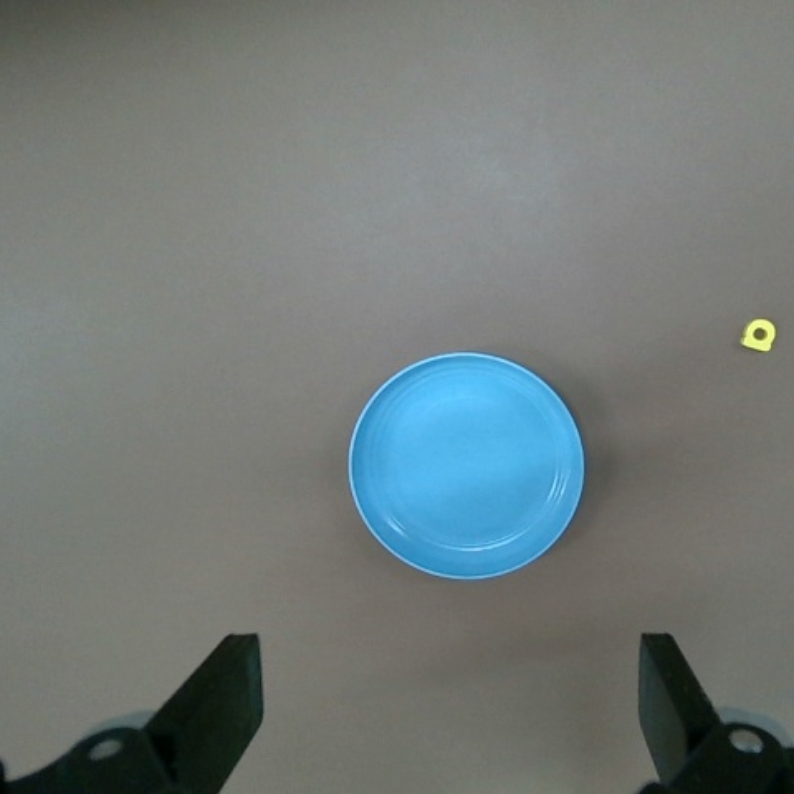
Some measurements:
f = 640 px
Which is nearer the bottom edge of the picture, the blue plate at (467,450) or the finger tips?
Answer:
the finger tips
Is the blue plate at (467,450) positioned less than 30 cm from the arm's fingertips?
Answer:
no
